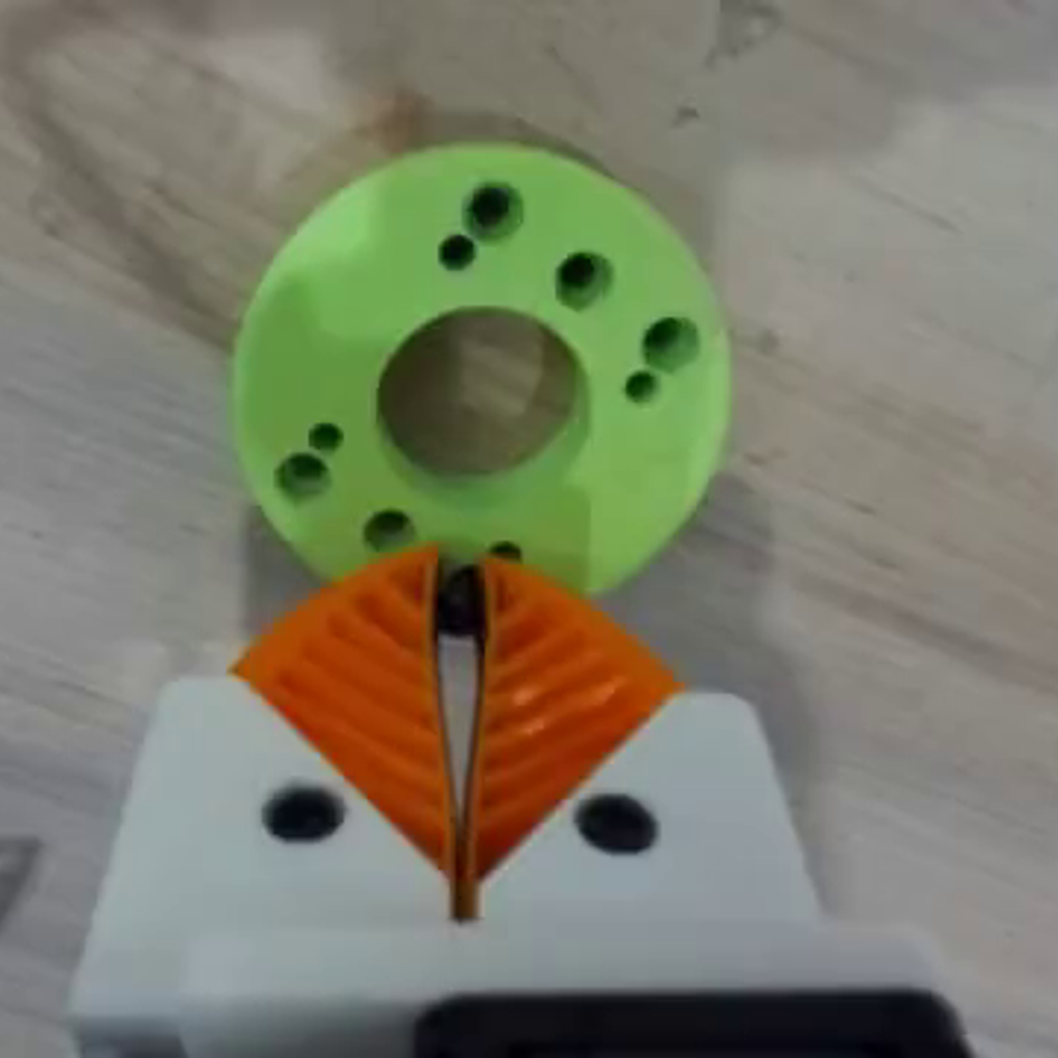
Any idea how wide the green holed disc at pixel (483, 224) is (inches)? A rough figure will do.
4 inches
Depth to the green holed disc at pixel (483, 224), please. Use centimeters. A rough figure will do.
19 centimeters
